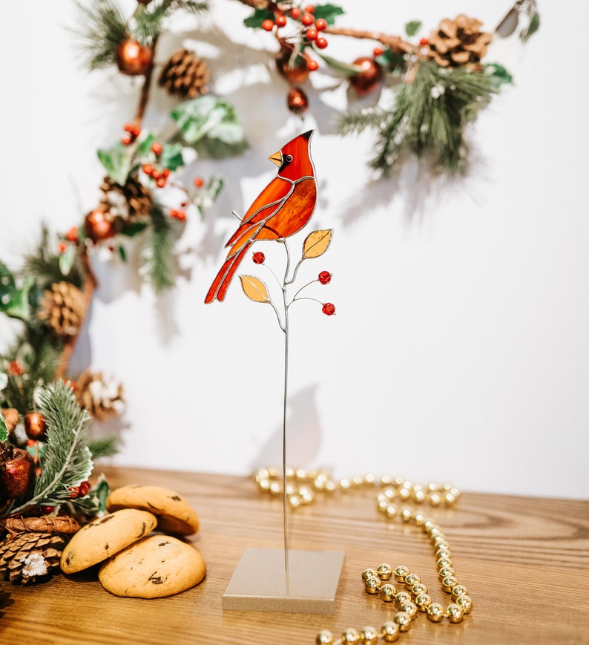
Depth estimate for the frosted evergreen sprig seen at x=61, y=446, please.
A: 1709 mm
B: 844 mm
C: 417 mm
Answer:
B
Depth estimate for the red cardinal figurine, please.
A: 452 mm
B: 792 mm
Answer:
B
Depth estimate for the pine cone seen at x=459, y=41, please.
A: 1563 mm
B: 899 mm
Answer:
B
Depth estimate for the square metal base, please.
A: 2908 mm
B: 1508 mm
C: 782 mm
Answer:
C
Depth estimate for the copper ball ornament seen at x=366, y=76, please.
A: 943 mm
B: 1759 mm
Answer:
A
